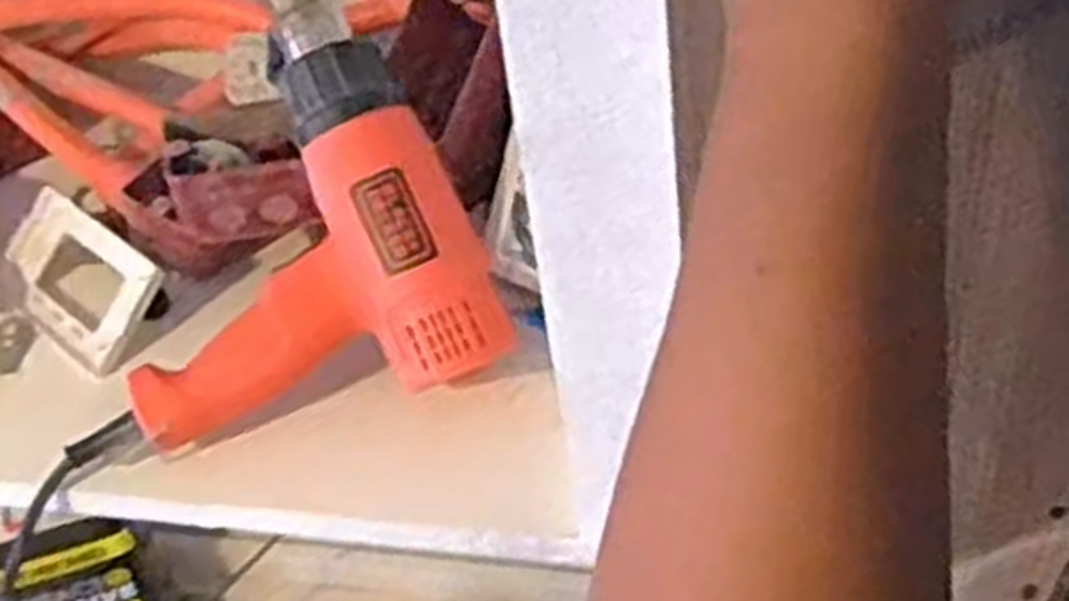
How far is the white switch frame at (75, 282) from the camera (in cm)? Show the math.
Endpoints: (12, 234), (138, 332)
Physical size ≈ 9.1 cm
Size in pixels = sqrt((138 - 12)^2 + (332 - 234)^2) = 160 px
Focal length ≈ 1320 px
Depth = focal length * physical size / size in pixels = 1320 * 9.1 / 160 = 75.1 cm
